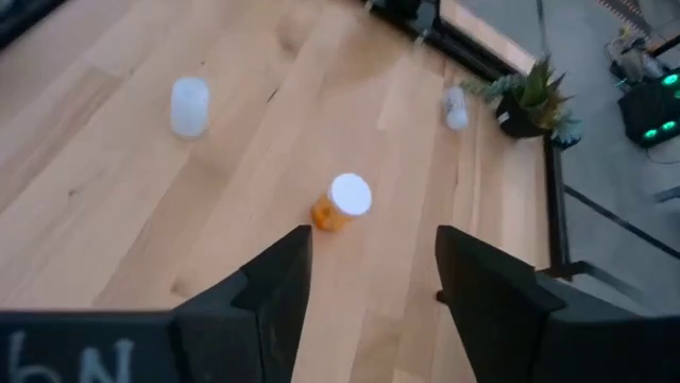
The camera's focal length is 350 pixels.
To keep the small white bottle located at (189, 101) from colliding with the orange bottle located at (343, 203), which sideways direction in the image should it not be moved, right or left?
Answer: right
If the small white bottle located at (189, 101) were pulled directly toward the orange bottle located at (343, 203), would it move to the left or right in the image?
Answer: right
